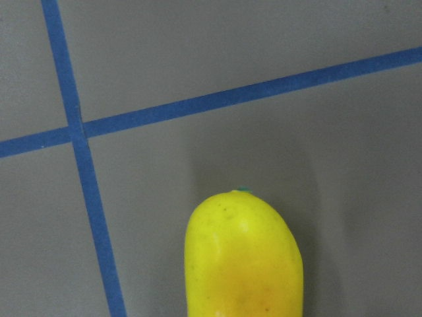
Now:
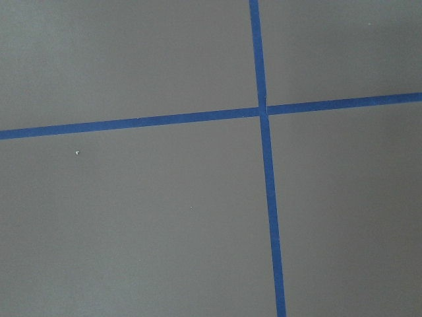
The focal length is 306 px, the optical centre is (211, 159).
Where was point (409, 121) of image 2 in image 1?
[337, 114]
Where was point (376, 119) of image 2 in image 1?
[280, 118]
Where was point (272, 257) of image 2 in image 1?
out of view
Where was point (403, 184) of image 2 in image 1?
[341, 223]
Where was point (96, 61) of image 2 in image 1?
out of view
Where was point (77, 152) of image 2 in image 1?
out of view
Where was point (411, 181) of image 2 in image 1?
[353, 217]
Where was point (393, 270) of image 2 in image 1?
out of view
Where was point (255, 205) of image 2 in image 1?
[95, 295]
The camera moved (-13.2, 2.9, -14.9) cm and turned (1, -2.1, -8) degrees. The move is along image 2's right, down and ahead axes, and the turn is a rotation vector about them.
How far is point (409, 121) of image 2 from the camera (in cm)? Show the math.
In image 1: (337, 114)
Lens distortion: small
Corrected for the turn = (337, 114) rotated by (-1, 2.1, 8) degrees = (355, 138)
Disparity in x = 355 - 409 = -54 px
Pixels from centre = 355 - 211 = 144 px
Depth = (focal length * move right - pixels from centre * move ahead) / disparity = (306 * (-13.2) - 144 * (-14.9)) / (-54) = (-4039.2 - (-2145.6)) / (-54) = -1893.6 / (-54) = 35.1 cm
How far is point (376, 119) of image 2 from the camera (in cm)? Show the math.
In image 1: (280, 118)
Lens distortion: small
Corrected for the turn = (280, 118) rotated by (-1, 2.1, 8) degrees = (296, 134)
Disparity in x = 296 - 376 = -80 px
Pixels from centre = 296 - 211 = 85 px
Depth = (focal length * move right - pixels from centre * move ahead) / disparity = (306 * (-13.2) - 85 * (-14.9)) / (-80) = (-4039.2 - (-1266.5)) / (-80) = -2772.7 / (-80) = 34.7 cm
